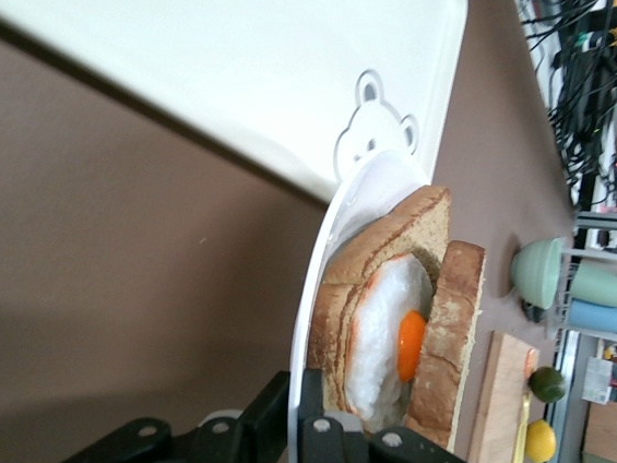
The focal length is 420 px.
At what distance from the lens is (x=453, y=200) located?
18.15 inches

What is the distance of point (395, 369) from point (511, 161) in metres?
0.54

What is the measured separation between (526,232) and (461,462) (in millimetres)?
731

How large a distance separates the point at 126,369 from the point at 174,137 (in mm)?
106

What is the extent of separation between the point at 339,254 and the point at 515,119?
551mm

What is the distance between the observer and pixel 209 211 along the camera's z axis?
0.21 metres

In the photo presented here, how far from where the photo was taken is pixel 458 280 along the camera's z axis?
0.19 metres

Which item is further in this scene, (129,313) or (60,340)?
(129,313)

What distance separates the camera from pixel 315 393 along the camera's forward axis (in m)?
0.14

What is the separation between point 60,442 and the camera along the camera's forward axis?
0.555 feet

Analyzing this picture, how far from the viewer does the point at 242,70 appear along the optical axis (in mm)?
219

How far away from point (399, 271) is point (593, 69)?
3.271ft

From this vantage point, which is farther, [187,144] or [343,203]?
[187,144]

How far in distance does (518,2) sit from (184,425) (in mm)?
658

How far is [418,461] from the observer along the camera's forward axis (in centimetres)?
9.8

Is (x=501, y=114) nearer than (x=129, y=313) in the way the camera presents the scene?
No

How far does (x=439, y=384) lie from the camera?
165mm

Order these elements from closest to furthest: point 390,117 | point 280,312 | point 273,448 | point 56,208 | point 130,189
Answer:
point 273,448, point 56,208, point 130,189, point 280,312, point 390,117

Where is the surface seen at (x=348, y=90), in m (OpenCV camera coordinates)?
(0.028, -0.097, 0.290)

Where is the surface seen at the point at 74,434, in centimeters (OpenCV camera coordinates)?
(-9.5, 8.3, 17.3)

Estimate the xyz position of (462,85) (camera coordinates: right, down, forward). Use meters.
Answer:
(0.166, -0.157, 0.450)

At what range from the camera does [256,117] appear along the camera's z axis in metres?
0.23

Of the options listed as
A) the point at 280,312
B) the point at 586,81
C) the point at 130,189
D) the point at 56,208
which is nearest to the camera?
the point at 56,208
